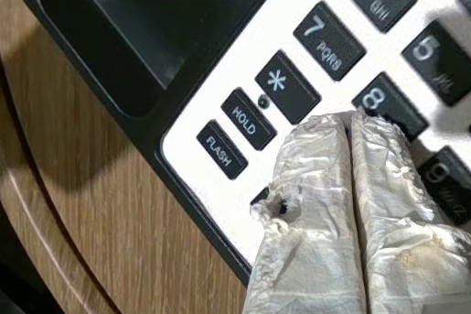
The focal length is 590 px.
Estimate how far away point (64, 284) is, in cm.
22.7
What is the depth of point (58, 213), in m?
0.233
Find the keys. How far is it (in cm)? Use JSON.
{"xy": [439, 57], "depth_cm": 11.6}
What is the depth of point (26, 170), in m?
0.230
